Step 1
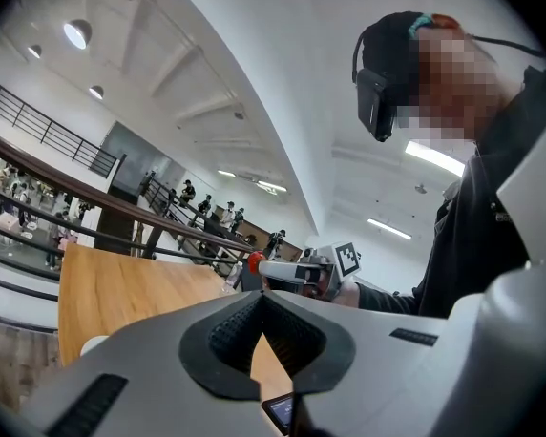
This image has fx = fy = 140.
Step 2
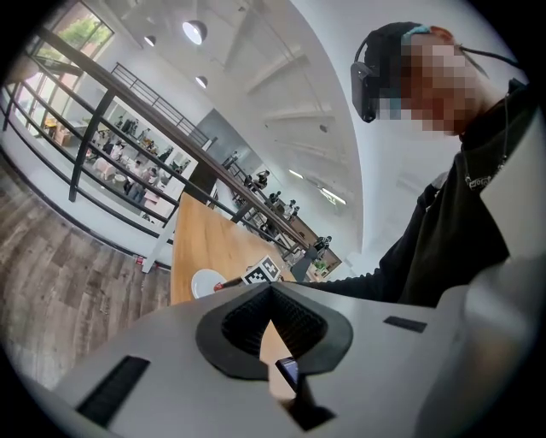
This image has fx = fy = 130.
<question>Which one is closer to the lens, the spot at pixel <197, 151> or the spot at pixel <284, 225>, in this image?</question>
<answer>spot at pixel <197, 151></answer>
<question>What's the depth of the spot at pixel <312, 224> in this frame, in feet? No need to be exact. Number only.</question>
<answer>14</answer>
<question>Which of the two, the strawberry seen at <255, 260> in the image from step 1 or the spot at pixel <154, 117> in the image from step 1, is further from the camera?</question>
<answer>spot at pixel <154, 117> in the image from step 1</answer>
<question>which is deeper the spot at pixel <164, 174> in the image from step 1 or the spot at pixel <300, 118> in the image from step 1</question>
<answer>spot at pixel <164, 174> in the image from step 1</answer>
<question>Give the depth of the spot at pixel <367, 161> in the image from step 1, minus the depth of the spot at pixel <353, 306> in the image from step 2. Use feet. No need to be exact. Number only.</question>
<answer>6</answer>
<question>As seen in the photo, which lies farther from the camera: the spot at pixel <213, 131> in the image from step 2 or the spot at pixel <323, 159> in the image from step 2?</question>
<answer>spot at pixel <213, 131> in the image from step 2</answer>
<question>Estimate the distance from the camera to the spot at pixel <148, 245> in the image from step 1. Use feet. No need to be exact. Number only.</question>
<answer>2</answer>
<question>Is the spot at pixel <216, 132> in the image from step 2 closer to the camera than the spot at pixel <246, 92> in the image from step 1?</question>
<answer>No.</answer>
